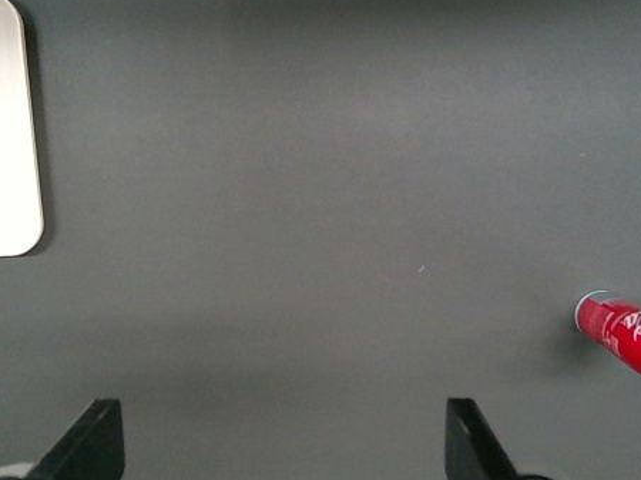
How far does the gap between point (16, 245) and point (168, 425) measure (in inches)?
9.72

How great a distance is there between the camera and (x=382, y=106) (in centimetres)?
54.2

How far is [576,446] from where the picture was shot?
23.03 inches

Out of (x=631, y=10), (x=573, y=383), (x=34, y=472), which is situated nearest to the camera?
(x=34, y=472)

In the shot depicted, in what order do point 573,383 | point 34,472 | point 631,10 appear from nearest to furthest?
1. point 34,472
2. point 631,10
3. point 573,383

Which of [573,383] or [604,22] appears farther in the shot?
[573,383]

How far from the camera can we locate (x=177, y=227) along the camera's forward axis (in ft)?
1.837

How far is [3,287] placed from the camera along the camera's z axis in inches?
22.44

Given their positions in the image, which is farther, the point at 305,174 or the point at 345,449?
the point at 345,449

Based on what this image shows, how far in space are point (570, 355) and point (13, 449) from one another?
0.600 meters

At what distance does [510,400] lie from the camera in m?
0.579

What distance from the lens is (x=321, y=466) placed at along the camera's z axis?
59.0 cm

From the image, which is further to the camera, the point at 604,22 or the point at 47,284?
the point at 47,284

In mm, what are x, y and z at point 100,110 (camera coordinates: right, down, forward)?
(-223, -131, 546)

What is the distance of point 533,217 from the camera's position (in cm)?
55.5

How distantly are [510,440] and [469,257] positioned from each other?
20.2 centimetres

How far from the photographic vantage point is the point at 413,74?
0.538 meters

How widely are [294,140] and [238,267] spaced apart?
5.55 inches

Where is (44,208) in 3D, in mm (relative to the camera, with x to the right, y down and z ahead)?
(-285, -32, 559)

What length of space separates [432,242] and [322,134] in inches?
6.13

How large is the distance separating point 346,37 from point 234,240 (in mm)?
231

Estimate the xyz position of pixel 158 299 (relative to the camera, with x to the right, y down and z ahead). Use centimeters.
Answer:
(-16.8, 6.2, 56.9)

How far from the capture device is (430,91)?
54.0 cm
